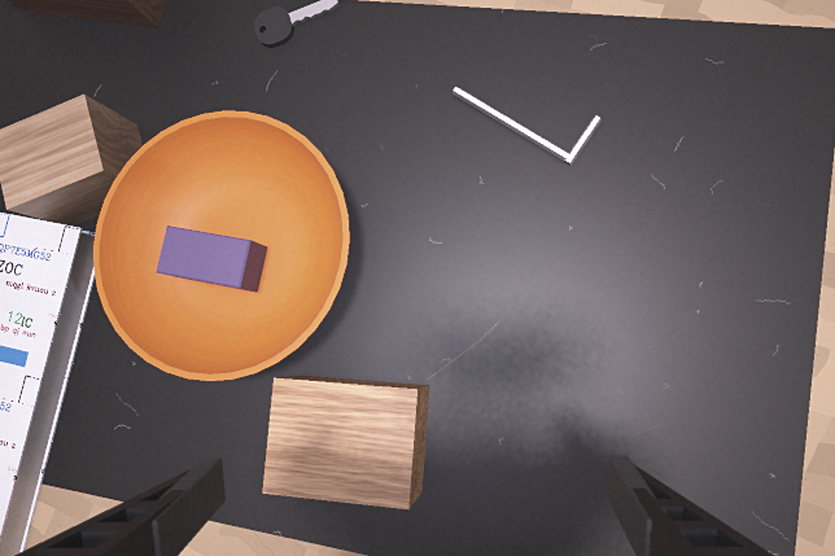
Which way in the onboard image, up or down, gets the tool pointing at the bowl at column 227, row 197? Shift up, then it points at the bowl.
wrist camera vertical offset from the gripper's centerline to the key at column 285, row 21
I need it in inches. I'd say 6.6 inches up.
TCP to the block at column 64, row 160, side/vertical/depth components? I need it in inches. You'd move 7.0 inches left, 3.6 inches up and 5.1 inches forward.
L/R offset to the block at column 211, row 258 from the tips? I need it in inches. Just about 4.2 inches left.
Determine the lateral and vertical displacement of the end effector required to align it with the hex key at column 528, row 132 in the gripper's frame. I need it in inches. The offset is 1.7 inches right and 4.1 inches up.
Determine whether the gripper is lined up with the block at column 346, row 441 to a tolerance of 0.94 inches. No.
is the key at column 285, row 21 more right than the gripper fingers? No.
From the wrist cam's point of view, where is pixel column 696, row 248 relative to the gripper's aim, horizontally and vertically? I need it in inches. Slide 4.6 inches right and 2.0 inches up.
